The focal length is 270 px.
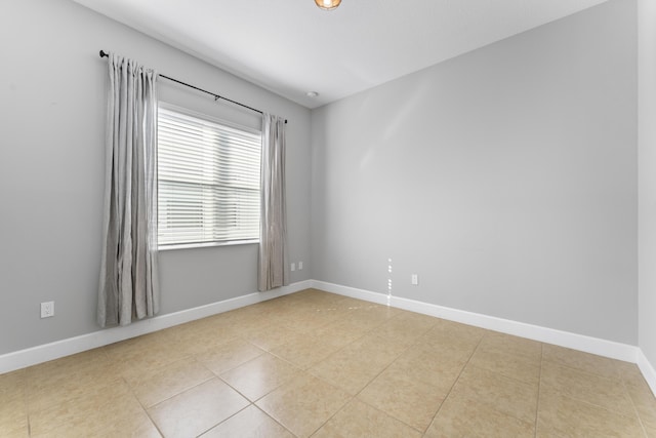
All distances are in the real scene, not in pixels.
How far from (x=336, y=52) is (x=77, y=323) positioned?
11.4ft

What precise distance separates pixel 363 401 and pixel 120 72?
10.8 ft

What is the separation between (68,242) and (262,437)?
7.15 ft

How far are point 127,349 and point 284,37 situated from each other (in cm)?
315

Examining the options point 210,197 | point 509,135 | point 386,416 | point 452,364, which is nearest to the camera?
point 386,416

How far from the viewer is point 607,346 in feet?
7.17

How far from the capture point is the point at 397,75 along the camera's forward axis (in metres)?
3.38

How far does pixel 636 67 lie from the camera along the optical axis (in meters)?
2.11

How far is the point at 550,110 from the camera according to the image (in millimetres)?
2439

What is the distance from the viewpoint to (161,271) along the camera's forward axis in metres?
2.78

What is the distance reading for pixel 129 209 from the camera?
2451 mm

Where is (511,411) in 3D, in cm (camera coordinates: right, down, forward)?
(104, 109, 156)

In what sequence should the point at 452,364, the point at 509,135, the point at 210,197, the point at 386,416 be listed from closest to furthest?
the point at 386,416
the point at 452,364
the point at 509,135
the point at 210,197

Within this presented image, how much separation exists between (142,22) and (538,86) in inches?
143

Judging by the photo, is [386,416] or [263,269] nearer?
[386,416]

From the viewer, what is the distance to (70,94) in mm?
2260

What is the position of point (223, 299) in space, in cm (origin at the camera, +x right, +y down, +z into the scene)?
(-124, 96, 329)

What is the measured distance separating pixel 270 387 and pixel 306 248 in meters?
2.64

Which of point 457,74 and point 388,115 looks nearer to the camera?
point 457,74

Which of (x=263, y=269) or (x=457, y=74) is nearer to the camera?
(x=457, y=74)

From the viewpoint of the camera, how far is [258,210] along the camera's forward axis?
3.68 meters

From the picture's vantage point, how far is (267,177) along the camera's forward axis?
369 cm

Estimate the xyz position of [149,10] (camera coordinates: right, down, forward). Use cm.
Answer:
(-154, -179, 237)
